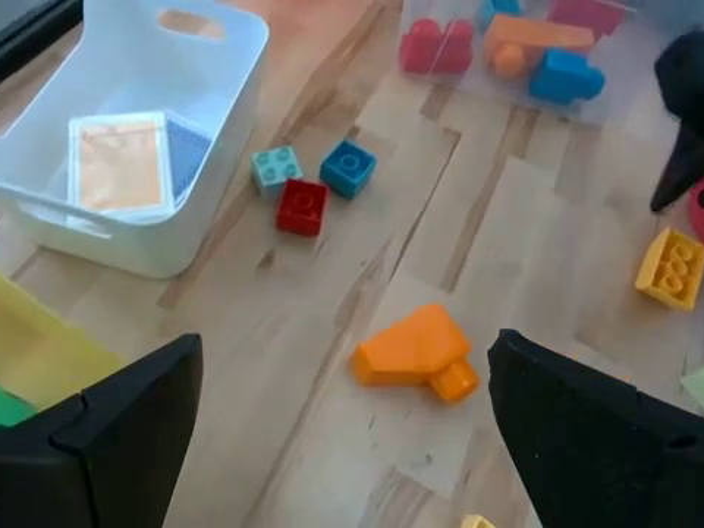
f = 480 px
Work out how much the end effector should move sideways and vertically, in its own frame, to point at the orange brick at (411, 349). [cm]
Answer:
Shift 5.6 centimetres to the right and 8.8 centimetres down.
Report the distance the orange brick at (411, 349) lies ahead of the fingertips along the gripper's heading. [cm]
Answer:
The orange brick at (411, 349): 15.6 centimetres.
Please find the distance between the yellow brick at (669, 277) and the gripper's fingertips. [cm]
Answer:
My estimate: 34.6 centimetres.
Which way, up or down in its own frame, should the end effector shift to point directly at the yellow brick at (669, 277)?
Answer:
In the end effector's frame, the vertical direction toward the yellow brick at (669, 277) is down.
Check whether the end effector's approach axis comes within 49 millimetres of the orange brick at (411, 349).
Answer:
nope
